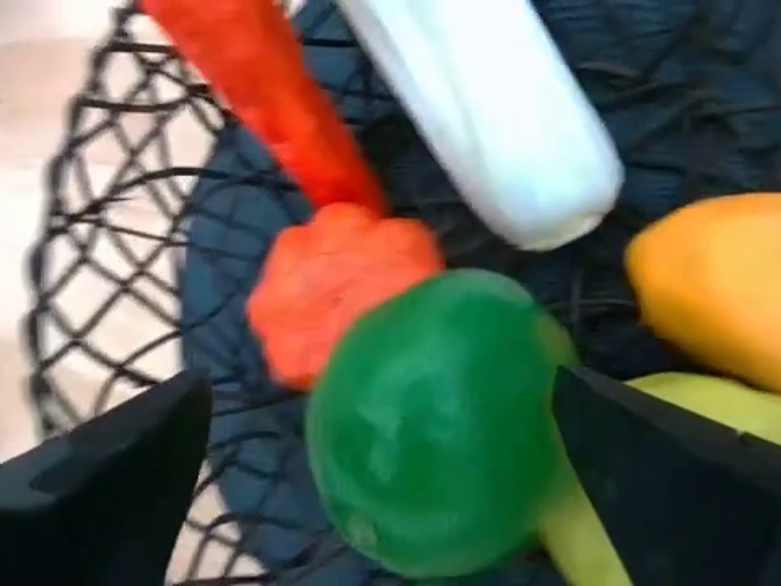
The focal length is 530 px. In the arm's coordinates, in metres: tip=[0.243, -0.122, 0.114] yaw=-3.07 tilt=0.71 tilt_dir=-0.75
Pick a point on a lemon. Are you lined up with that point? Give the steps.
Lemon: at (744, 277)
Going straight down, the gripper lands at: (395, 384)
Offset right in the image ~ 0.072 m
Offset up in the image ~ 0.027 m
Image right, in the arm's axes = (cos(yaw), sin(yaw)) = (cos(-3.07), sin(-3.07)) = (-0.997, -0.072)
Image up, in the arm's axes = (-sin(yaw), cos(yaw)) = (0.072, -0.997)
Move = offset right * image right + offset up * image up = 0.072 * (-0.997, -0.072) + 0.027 * (0.072, -0.997) = (-0.070, -0.032) m
Target = tip + move = (0.243, -0.122) + (-0.070, -0.032) = (0.173, -0.154) m
Distance to move = sqrt((-0.070)**2 + (-0.032)**2) = 0.077 m
Lined up (within 0.02 m)? 0.077 >= 0.02, so no
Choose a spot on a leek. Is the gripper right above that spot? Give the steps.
Leek: at (484, 98)
Going straight down, the gripper lands at: (395, 384)
Offset right in the image ~ 0.014 m
Offset up in the image ~ 0.080 m
Image right, in the arm's axes = (cos(yaw), sin(yaw)) = (cos(-3.07), sin(-3.07)) = (-0.997, -0.072)
Image up, in the arm's axes = (-sin(yaw), cos(yaw)) = (0.072, -0.997)
Move = offset right * image right + offset up * image up = 0.014 * (-0.997, -0.072) + 0.080 * (0.072, -0.997) = (-0.008, -0.081) m
Target = tip + move = (0.243, -0.122) + (-0.008, -0.081) = (0.235, -0.203) m
Distance to move = sqrt((-0.008)**2 + (-0.081)**2) = 0.081 m
Lined up (within 0.02 m)? 0.081 >= 0.02, so no
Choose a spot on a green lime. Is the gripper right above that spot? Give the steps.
Green lime: at (435, 414)
Going straight down, the gripper lands at: (395, 384)
Offset right in the image ~ 0.009 m
Offset up in the image ~ -0.006 m
Image right, in the arm's axes = (cos(yaw), sin(yaw)) = (cos(-3.07), sin(-3.07)) = (-0.997, -0.072)
Image up, in the arm's axes = (-sin(yaw), cos(yaw)) = (0.072, -0.997)
Move = offset right * image right + offset up * image up = 0.009 * (-0.997, -0.072) + (-0.006) * (0.072, -0.997) = (-0.009, 0.005) m
Target = tip + move = (0.243, -0.122) + (-0.009, 0.005) = (0.234, -0.117) m
Distance to move = sqrt((-0.009)**2 + 0.005**2) = 0.010 m
Lined up (within 0.02 m)? 0.010 < 0.02, so yes
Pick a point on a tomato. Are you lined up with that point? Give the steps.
Tomato: at (329, 284)
Going straight down, the gripper lands at: (395, 384)
Offset right in the image ~ -0.043 m
Offset up in the image ~ 0.032 m
Image right, in the arm's axes = (cos(yaw), sin(yaw)) = (cos(-3.07), sin(-3.07)) = (-0.997, -0.072)
Image up, in the arm's axes = (-sin(yaw), cos(yaw)) = (0.072, -0.997)
Move = offset right * image right + offset up * image up = -0.043 * (-0.997, -0.072) + 0.032 * (0.072, -0.997) = (0.045, -0.029) m
Target = tip + move = (0.243, -0.122) + (0.045, -0.029) = (0.288, -0.151) m
Distance to move = sqrt(0.045**2 + (-0.029)**2) = 0.054 m
Lined up (within 0.02 m)? 0.054 >= 0.02, so no
